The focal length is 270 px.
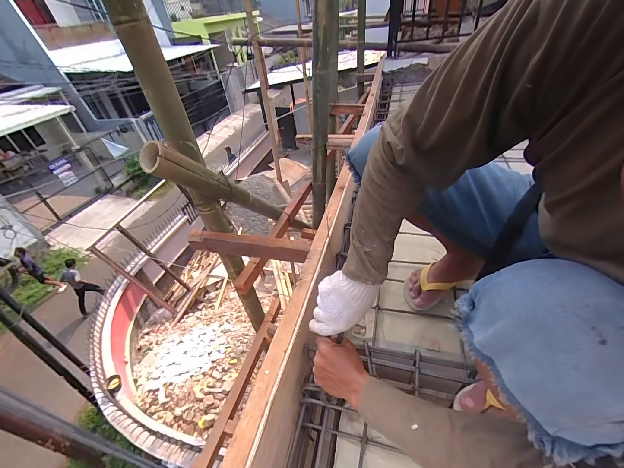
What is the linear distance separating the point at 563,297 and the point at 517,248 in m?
0.314

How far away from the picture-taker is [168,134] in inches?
25.49

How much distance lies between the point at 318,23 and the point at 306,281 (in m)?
0.881

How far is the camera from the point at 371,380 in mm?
434

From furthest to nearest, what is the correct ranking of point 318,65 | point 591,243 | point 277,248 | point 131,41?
1. point 318,65
2. point 277,248
3. point 131,41
4. point 591,243

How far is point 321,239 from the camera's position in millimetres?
765

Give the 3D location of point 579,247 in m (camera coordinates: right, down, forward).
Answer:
(0.233, 0.012, 0.237)

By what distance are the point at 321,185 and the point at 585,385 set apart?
1.395 metres

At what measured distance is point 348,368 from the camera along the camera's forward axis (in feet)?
1.522

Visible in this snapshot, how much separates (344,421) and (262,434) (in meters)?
0.208

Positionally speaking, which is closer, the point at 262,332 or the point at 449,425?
the point at 449,425

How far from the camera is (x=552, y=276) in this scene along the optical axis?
0.211 m

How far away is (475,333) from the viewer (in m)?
0.239

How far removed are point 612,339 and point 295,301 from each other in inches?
19.60

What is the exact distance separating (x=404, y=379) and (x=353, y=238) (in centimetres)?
31.6

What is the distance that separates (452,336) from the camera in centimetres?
66.6

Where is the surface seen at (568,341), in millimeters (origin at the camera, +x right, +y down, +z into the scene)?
(172, 72, 182)

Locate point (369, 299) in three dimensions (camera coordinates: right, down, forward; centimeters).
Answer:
(9.7, 11.1, 45.8)

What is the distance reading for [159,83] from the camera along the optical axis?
59.3 cm

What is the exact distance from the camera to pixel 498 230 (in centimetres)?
48.5

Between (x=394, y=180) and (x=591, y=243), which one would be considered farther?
(x=394, y=180)

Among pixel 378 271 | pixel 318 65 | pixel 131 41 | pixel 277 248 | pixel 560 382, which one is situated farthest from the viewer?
pixel 318 65

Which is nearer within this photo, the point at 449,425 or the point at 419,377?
the point at 449,425
